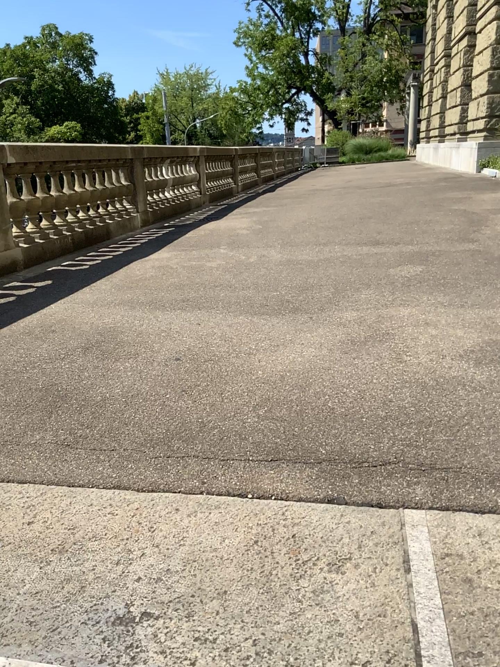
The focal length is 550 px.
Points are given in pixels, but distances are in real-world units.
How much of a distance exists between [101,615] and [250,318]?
2.17 metres

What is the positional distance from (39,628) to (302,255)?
161 inches

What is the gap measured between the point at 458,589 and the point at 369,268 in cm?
328

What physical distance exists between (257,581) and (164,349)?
167cm

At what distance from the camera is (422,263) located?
4.29m

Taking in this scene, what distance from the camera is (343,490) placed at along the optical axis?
5.03 feet

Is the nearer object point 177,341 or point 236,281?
point 177,341

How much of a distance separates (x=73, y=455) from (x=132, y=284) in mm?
2598

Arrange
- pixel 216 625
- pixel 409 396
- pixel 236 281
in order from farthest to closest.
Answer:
pixel 236 281 > pixel 409 396 > pixel 216 625

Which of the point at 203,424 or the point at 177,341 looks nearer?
the point at 203,424

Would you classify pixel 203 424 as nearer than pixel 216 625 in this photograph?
No

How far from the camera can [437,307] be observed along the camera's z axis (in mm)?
3184

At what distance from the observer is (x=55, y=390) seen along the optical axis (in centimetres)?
234

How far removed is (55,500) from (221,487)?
473 millimetres

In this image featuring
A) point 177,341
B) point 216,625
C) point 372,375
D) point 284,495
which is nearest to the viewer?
point 216,625

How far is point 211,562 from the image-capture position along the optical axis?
1.30 metres

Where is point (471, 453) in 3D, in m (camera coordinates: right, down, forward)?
(0.67, 0.39, 1.68)

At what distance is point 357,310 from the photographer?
3248 millimetres

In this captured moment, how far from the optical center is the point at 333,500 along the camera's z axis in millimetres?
1505

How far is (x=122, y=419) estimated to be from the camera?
2.05 metres

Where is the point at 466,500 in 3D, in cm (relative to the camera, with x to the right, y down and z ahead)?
(57, 46, 146)

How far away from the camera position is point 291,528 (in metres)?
1.40

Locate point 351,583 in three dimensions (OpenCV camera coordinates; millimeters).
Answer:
(225, 565, 1215)
